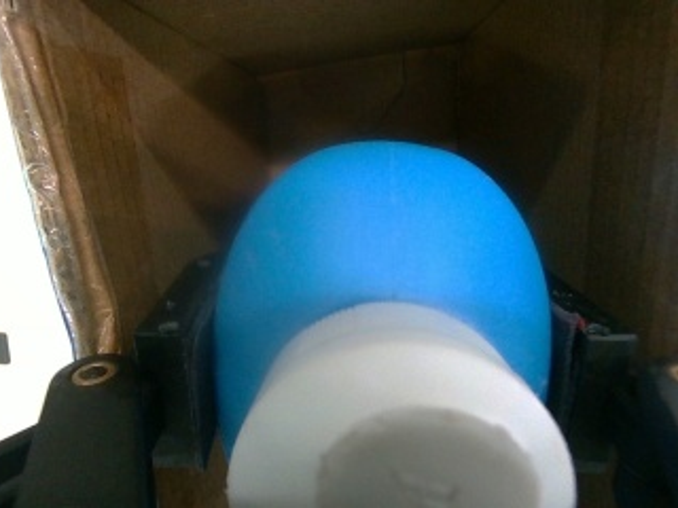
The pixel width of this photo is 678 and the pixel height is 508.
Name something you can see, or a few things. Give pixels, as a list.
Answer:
- white cap (382, 318)

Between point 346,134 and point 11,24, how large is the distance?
0.508ft

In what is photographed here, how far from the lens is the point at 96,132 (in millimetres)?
81

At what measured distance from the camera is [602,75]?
0.288ft

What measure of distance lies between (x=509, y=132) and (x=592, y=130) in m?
0.05

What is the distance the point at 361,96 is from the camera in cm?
20.3

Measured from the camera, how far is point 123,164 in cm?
8.9

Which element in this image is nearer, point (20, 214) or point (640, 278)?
point (640, 278)

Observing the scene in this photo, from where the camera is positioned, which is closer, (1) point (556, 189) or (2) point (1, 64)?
(2) point (1, 64)

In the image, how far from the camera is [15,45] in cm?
6.4

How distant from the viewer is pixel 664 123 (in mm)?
71

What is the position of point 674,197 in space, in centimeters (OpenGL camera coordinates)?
(4.9, 0.8, -7.0)

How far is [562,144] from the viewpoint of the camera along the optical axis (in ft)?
0.35

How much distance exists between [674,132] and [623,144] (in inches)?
0.52

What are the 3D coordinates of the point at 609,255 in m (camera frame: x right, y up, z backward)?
(0.045, 0.000, -0.080)

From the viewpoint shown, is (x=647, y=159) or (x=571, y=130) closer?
(x=647, y=159)

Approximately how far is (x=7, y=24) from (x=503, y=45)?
5.18 inches

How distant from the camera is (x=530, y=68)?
124 mm
